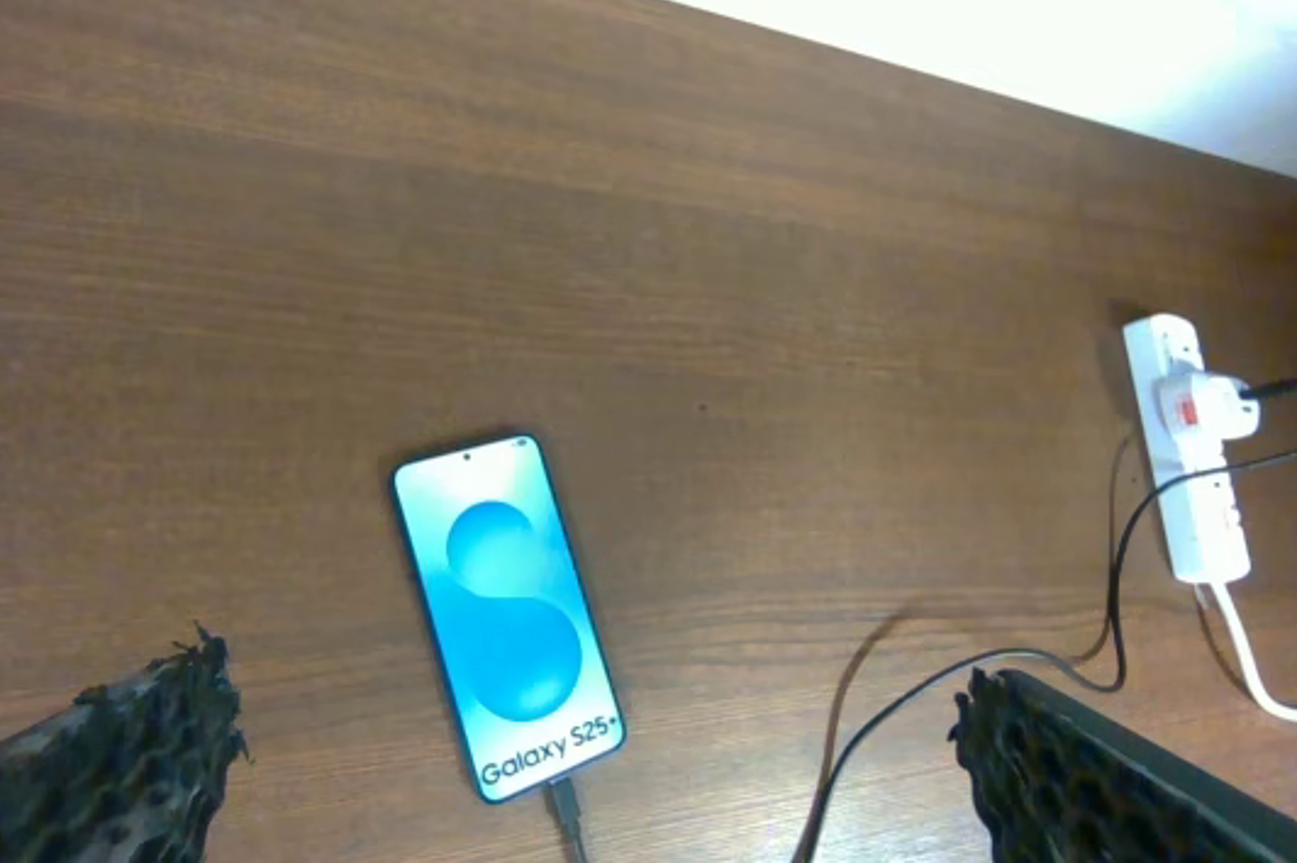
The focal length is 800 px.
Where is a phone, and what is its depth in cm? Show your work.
Position in the image: (522, 659)
Endpoints: (462, 449), (556, 777)
Span in pixels = sqrt((556 - 462)**2 + (777 - 449)**2) = 341 px
True span ~ 15.8 cm
Depth = focal length * true span / span in pixels = 800 * 15.8 / 341 = 37.1 cm
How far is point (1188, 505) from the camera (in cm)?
58.7
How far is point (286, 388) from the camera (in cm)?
35.8
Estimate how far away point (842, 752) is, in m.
0.436
